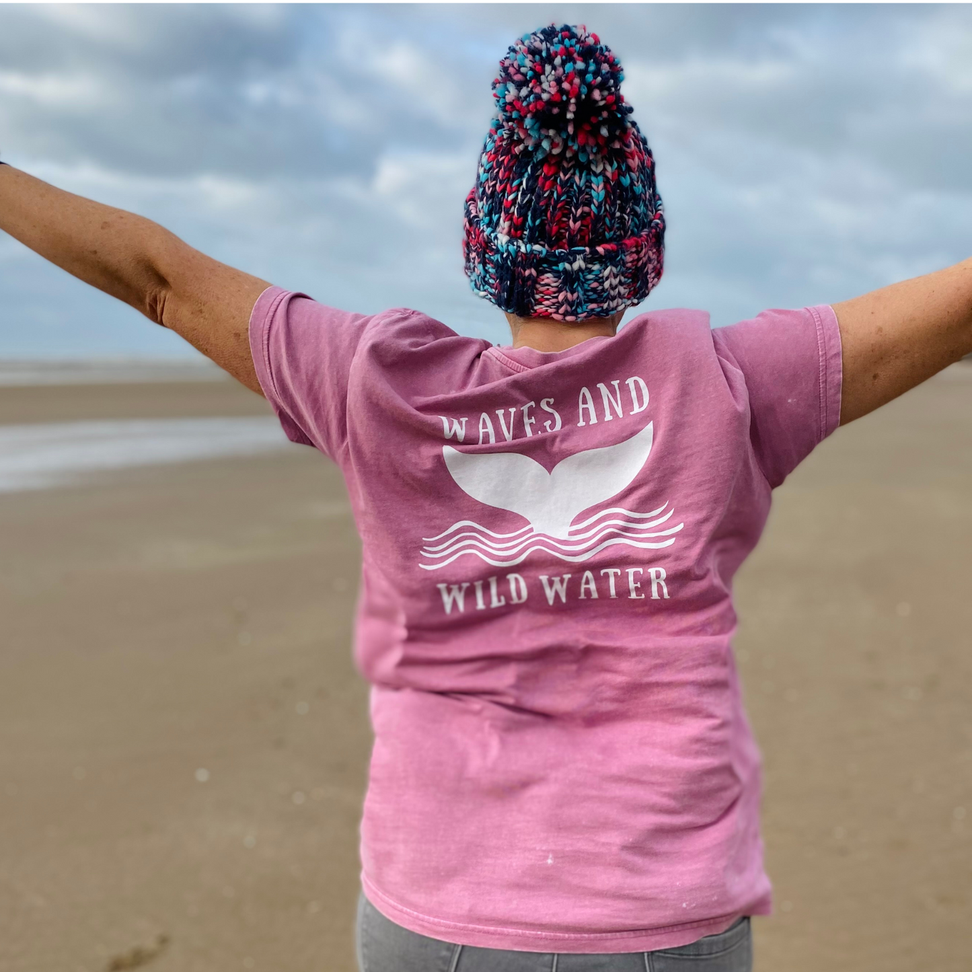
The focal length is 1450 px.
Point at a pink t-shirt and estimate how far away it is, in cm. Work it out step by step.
Pixel: (556, 607)
Endpoints: (532, 350), (576, 948)
Apparent size = √((576 - 532)² + (948 - 350)²) = 600 px
True size ≈ 62.4 cm
Distance = focal length × true size / apparent size = 1450 × 62.4 / 600 = 150.8 cm
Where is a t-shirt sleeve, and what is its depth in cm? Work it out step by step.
Pixel: (788, 382)
Endpoints: (786, 310), (788, 473)
Apparent size = √((788 - 786)² + (473 - 310)²) = 163 px
True size ≈ 17.0 cm
Distance = focal length × true size / apparent size = 1450 × 17.0 / 163 = 151.2 cm
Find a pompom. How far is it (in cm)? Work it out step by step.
Pixel: (562, 92)
Endpoints: (511, 46), (619, 146)
Apparent size = √((619 - 511)² + (146 - 46)²) = 147 px
True size ≈ 15.2 cm
Distance = focal length × true size / apparent size = 1450 × 15.2 / 147 = 149.9 cm
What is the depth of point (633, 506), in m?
1.503
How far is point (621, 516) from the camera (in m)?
1.507
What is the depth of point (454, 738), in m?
1.536
